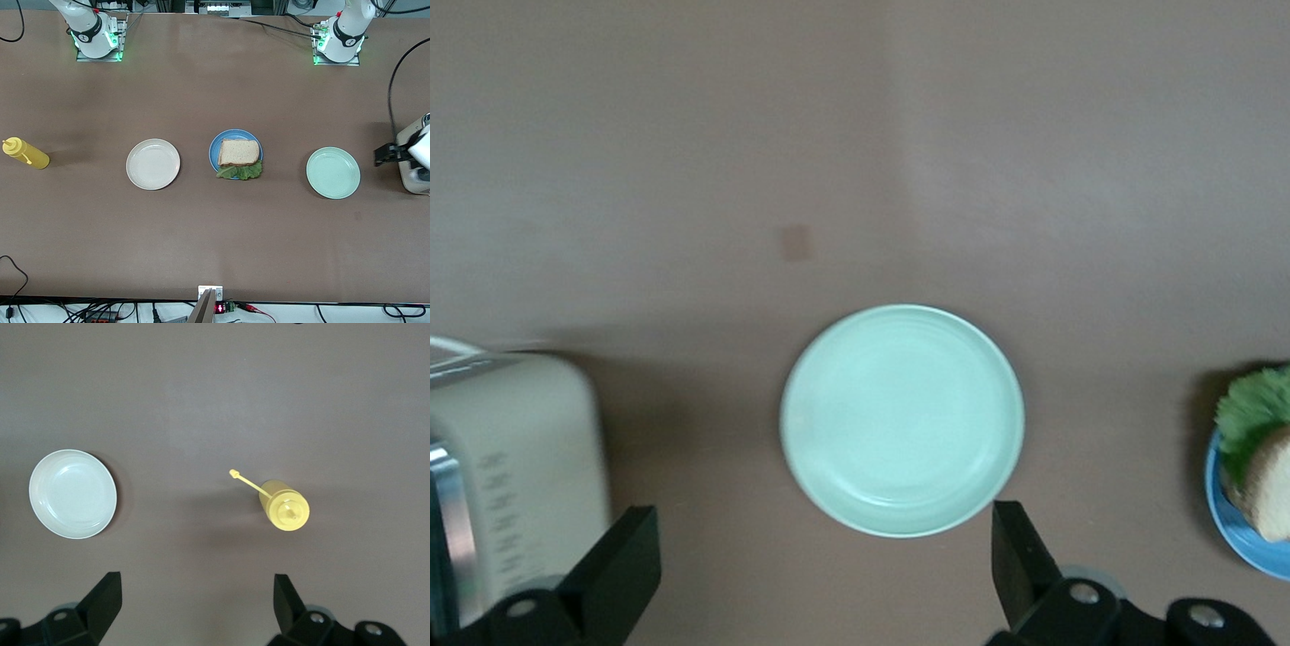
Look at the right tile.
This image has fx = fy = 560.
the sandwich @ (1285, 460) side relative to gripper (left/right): Right
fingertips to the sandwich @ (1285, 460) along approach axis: 0.27 m
